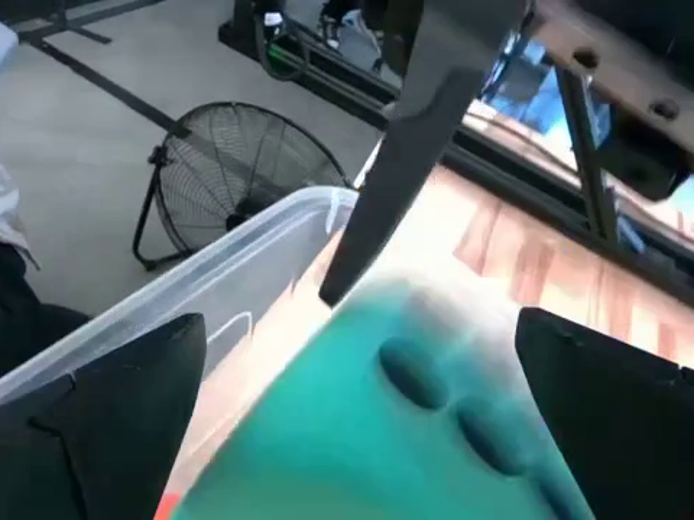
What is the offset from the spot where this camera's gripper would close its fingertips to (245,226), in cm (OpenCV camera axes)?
(-4.9, -3.2, 8.6)

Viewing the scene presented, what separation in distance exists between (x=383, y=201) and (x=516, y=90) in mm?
2789

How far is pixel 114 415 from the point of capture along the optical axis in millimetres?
68

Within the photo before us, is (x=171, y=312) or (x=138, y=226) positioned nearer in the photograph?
(x=171, y=312)

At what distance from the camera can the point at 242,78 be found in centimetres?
200.4

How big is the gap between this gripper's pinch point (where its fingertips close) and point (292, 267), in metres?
0.129

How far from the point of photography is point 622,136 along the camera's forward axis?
0.405 ft

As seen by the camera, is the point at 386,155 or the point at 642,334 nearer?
the point at 386,155

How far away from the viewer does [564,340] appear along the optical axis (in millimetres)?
91

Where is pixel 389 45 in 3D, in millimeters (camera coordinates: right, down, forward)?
(11, -58, 126)

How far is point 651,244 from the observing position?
51.6 cm

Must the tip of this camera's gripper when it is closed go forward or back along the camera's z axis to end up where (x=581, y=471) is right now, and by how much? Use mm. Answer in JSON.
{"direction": "back", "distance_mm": 22}

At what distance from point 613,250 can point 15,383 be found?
0.527 metres

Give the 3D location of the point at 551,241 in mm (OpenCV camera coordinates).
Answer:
(215, -19, 505)

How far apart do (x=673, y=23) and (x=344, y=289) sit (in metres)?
0.083

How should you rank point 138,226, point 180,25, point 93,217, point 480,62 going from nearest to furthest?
point 480,62
point 138,226
point 93,217
point 180,25

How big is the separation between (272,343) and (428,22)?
0.274 metres

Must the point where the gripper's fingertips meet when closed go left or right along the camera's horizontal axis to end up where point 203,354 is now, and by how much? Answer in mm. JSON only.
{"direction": "left", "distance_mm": 39}

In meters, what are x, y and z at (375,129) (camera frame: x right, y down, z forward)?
(0.031, -0.147, 0.531)

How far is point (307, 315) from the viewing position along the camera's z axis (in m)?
0.357

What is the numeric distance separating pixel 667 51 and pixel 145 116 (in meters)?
1.835

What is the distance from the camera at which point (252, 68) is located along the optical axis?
207.7 cm

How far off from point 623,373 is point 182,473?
0.254m

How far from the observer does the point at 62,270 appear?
1189 mm

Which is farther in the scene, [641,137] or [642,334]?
[642,334]

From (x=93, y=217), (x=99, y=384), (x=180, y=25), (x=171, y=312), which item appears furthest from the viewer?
(x=180, y=25)

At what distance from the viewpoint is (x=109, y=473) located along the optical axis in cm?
6.7
